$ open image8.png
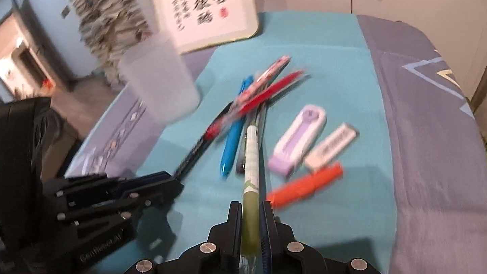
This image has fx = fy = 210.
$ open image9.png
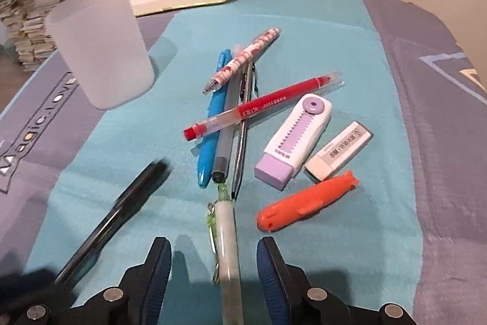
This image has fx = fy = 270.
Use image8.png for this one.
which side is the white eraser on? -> right
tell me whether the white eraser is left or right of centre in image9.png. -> right
